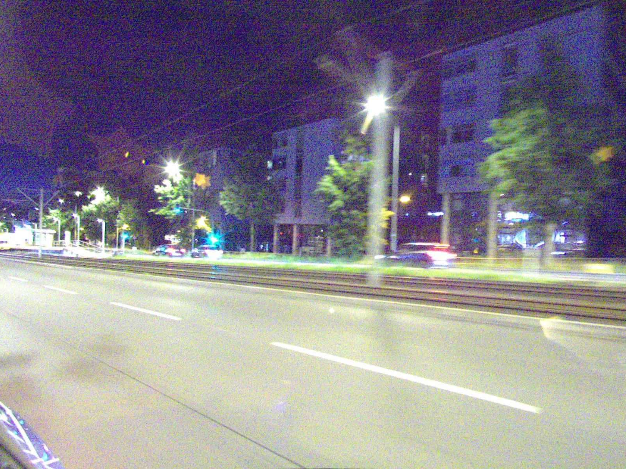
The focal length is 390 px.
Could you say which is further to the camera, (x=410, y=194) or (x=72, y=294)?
(x=410, y=194)

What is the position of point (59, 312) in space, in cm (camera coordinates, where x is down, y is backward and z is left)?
(158, -832, 524)

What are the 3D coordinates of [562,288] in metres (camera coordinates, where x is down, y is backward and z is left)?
(1.49, -10.82, -7.09)

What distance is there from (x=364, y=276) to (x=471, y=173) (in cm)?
2716

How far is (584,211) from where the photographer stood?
2135 cm

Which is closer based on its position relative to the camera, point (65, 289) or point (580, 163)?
point (65, 289)

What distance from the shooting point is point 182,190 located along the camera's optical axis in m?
53.7

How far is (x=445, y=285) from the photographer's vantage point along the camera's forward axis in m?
11.6

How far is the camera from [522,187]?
22.1m

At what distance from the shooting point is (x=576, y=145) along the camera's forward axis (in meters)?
20.6

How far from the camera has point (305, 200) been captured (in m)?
56.5

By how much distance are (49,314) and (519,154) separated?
21457mm

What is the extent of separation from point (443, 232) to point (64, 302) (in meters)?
45.2

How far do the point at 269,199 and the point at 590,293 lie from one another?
36.3 meters

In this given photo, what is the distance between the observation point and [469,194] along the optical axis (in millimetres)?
38698

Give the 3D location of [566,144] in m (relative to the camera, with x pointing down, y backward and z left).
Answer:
(-4.84, -21.09, -14.07)

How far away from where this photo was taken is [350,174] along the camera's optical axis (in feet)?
109

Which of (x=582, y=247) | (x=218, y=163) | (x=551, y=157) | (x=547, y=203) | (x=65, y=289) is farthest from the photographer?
(x=218, y=163)

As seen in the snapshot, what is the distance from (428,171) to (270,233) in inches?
1278

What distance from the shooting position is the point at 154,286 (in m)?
12.6

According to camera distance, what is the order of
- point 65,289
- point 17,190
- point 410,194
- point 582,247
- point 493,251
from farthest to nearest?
point 410,194 → point 17,190 → point 493,251 → point 582,247 → point 65,289

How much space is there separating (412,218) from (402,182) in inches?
244

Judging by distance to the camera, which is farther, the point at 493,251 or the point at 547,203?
the point at 493,251
